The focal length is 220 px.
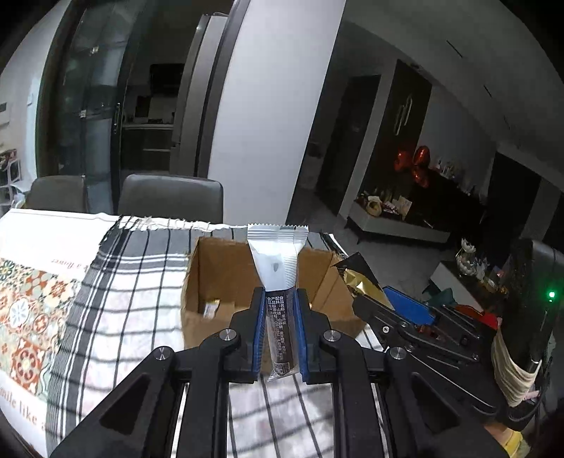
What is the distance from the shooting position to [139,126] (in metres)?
2.392

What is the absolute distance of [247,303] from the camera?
15.76 inches

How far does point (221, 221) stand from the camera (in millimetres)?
702

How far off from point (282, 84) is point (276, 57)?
0.631ft

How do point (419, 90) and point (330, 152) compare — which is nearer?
point (419, 90)

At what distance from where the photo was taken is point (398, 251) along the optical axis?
2.531m

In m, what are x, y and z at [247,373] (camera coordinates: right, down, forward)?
(-0.011, 0.047, 0.065)

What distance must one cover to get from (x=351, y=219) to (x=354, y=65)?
8.169 feet

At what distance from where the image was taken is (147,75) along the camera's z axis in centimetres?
218.4

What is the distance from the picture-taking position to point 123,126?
2300 mm

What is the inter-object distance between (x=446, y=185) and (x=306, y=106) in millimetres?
2665

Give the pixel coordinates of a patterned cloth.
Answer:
(32, 307)

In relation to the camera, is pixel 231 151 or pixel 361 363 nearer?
pixel 361 363

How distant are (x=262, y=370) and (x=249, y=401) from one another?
56 mm

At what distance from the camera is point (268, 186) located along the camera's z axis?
1.440 m

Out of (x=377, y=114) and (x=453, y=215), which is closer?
(x=377, y=114)

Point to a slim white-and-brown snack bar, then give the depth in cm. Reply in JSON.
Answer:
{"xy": [277, 261], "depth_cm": 11.6}

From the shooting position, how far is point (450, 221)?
2789 mm

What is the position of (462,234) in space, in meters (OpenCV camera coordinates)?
(3.363, -0.102, 2.940)
